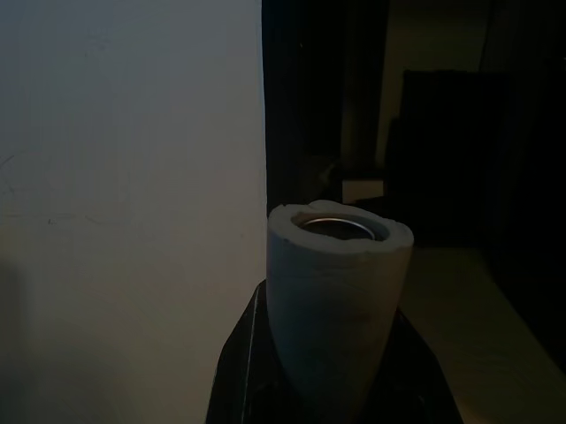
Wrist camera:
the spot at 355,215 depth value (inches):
3
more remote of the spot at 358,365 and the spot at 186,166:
spot at 186,166
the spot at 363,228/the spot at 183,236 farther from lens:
spot at 183,236
